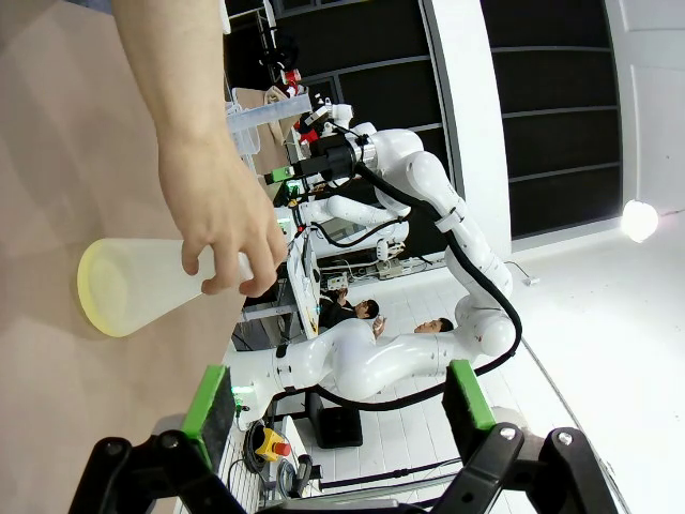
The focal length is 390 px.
range to the spot at pixel column 103, row 62:
0.4 meters
camera-to-spot at pixel column 437, row 55 distance:
3.9 meters
shallower of the spot at pixel column 318, row 378 and the spot at pixel column 665, row 157:
the spot at pixel column 318, row 378
viewer distance to the spot at pixel column 584, row 163:
4.6 meters
lens-to-spot at pixel column 607, row 79 distance:
4.0 meters
the spot at pixel column 49, row 20 depth estimate:
0.3 meters
the spot at pixel column 318, row 378 → the spot at pixel column 437, row 55 length:
4.2 meters
spatial distance the spot at pixel column 103, row 62 to the spot at pixel column 584, row 163:
5.7 meters
